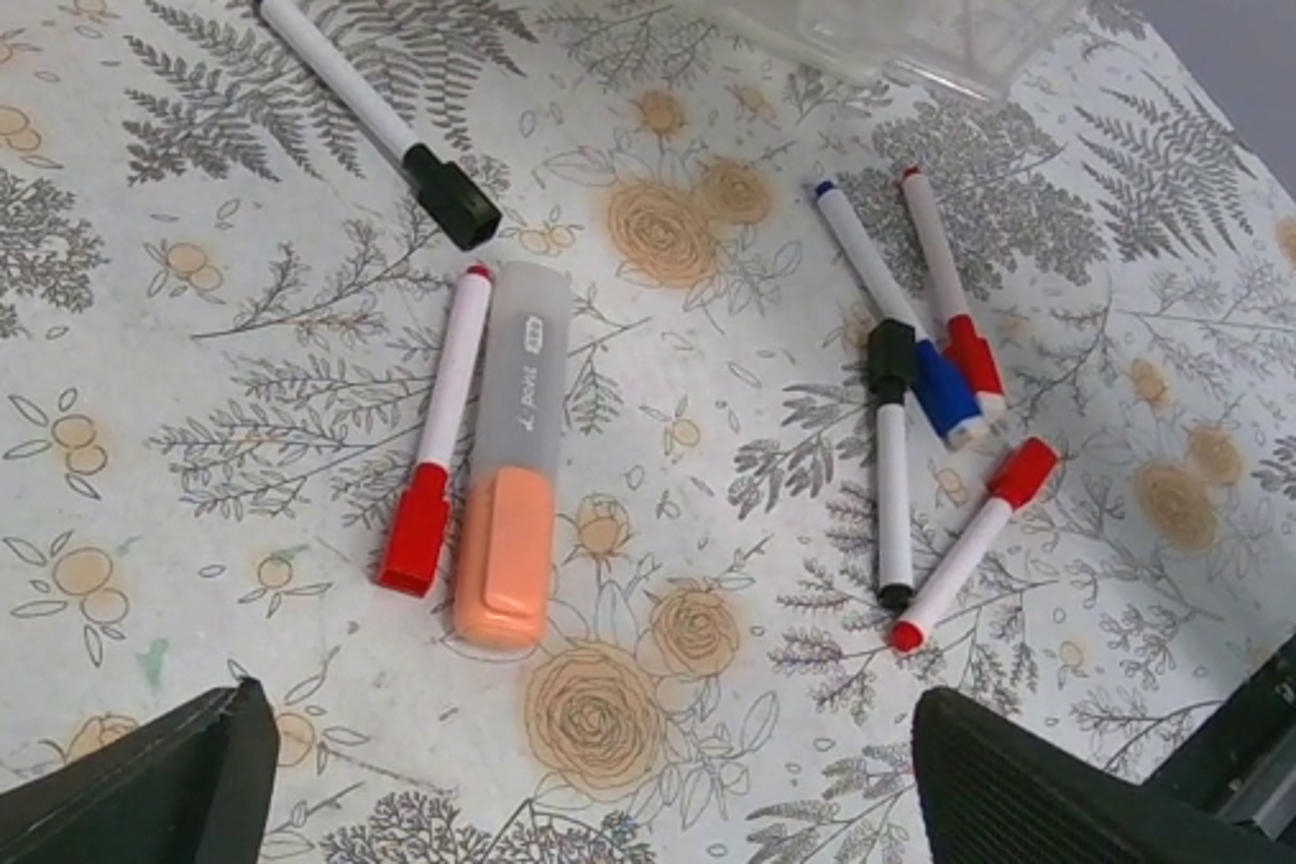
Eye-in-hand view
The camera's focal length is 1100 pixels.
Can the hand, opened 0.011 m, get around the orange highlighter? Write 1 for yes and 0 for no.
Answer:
0
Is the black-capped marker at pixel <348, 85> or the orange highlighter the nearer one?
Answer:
orange highlighter
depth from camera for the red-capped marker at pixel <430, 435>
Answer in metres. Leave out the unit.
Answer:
0.29
